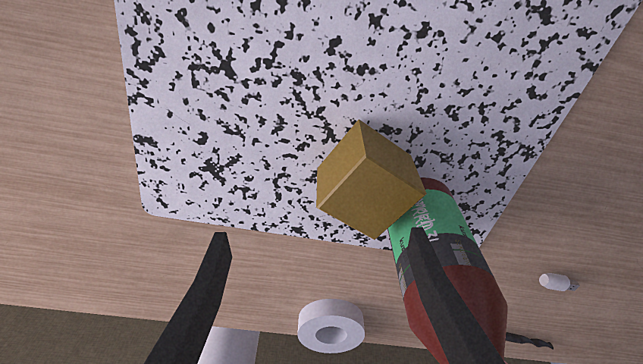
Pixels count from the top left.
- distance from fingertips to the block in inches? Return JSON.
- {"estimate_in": 2}
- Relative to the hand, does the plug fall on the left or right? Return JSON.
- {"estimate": "right"}
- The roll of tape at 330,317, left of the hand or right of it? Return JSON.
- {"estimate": "right"}
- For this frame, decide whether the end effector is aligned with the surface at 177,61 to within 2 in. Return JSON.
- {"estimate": false}
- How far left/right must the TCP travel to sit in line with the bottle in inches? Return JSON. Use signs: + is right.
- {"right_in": 3}
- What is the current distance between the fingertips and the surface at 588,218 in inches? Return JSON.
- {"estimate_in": 10}
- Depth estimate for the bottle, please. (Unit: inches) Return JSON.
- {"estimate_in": 7}
